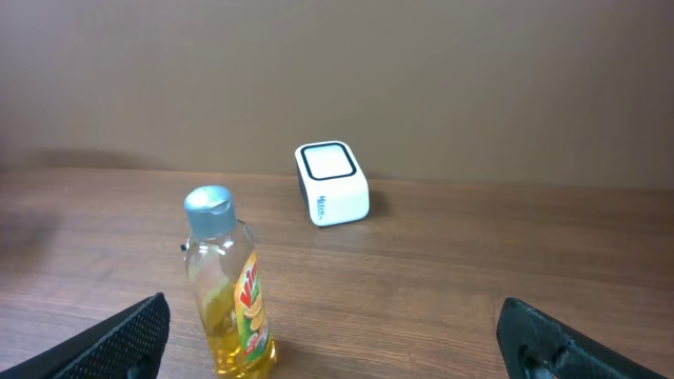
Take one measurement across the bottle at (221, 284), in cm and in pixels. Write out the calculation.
Actual size ≈ 4.4 cm
Edges: (193, 290), (258, 277)
Size in pixels = sqrt((258 - 193)^2 + (290 - 277)^2) = 66 px
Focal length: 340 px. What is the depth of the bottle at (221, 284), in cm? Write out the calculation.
Distance from the camera = focal length * actual size / size in pixels = 340 * 4.4 / 66 = 22.7 cm
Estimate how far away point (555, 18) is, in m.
0.466
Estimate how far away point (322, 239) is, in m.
0.466
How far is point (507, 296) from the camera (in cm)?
35.4
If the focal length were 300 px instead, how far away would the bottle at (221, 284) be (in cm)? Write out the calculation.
Distance from the camera = focal length * actual size / size in pixels = 300 * 4.4 / 66 = 20.0 cm
